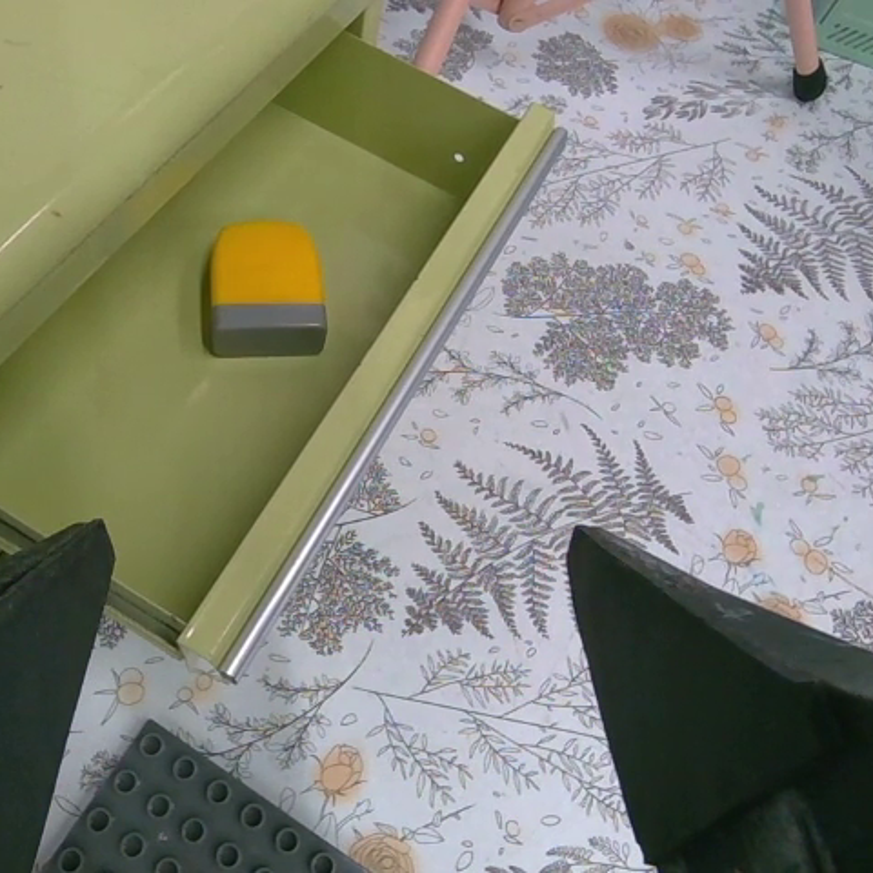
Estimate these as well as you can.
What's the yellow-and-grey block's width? 4.2 centimetres wide.
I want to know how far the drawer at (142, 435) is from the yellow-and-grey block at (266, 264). 8.1 centimetres
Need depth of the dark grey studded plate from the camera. 29.8 centimetres.
